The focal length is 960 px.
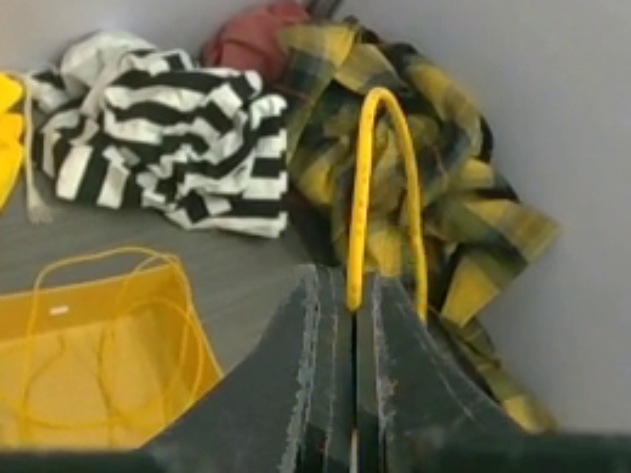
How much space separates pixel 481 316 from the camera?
0.976m

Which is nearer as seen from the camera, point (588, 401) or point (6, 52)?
point (6, 52)

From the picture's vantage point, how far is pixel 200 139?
2.728 feet

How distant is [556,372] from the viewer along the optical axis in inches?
36.52

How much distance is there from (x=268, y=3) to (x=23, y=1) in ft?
0.913

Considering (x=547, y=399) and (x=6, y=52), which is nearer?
(x=6, y=52)

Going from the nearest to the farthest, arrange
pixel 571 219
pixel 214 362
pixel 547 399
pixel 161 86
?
pixel 214 362 < pixel 161 86 < pixel 571 219 < pixel 547 399

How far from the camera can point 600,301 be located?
34.54 inches

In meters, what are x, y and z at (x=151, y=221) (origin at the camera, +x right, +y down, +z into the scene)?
(-0.145, -0.014, 0.862)

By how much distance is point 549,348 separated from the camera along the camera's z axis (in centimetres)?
92.8

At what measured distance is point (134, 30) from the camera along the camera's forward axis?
0.921 meters

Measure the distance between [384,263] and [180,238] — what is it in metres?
0.187

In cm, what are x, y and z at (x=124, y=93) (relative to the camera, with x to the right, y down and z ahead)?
(-16.4, -12.5, 83.0)

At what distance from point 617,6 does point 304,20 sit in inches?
11.84

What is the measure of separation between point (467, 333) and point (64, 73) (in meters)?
0.446

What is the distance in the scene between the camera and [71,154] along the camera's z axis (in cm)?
81.8

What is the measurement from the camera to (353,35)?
89.9 cm
